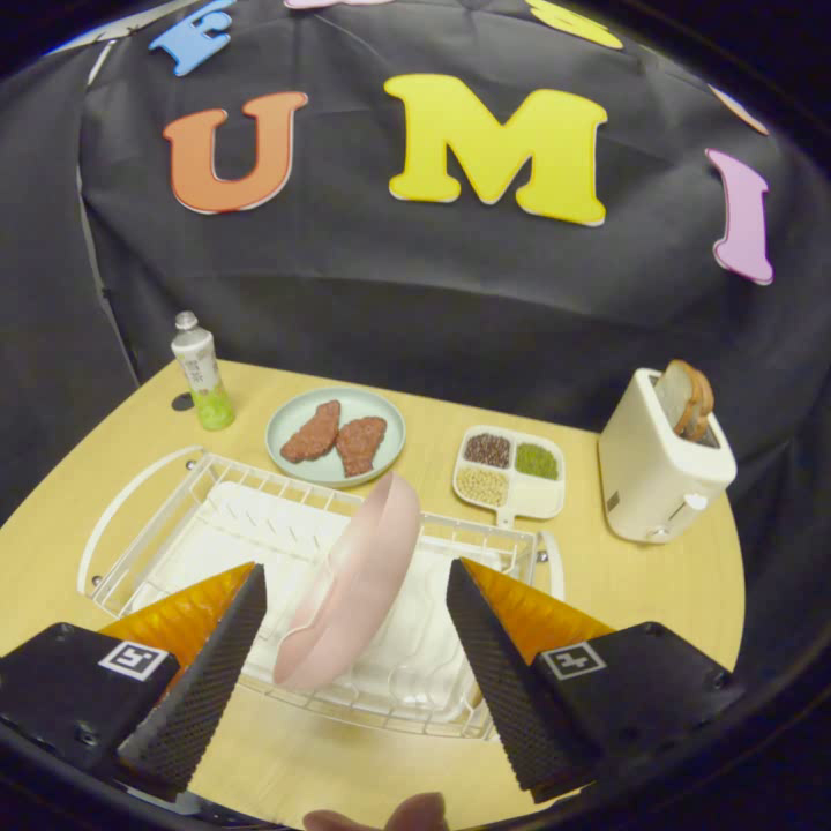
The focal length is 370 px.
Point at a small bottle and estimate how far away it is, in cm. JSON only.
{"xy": [201, 369], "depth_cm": 49.0}
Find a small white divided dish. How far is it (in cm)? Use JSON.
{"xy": [513, 471], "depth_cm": 49.2}
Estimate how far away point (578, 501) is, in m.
0.46
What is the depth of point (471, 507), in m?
0.46
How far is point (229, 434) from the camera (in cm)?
56.3
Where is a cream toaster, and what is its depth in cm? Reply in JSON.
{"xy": [657, 473], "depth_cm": 31.8}
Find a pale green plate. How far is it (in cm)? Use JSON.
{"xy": [293, 421], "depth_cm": 58.4}
